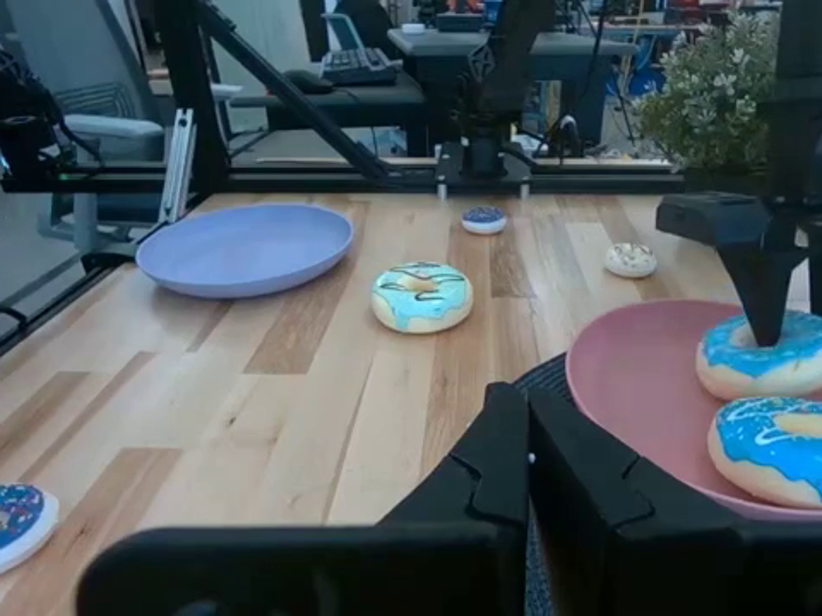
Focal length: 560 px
[request] If this photo were mirrored left to right, would the dark blue sprinkled donut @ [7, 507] end up on the left half?
[reply] no
[request] From the camera's view, to sweep the dark blue sprinkled donut away from the gripper, do you sweep to the right?
[reply] no
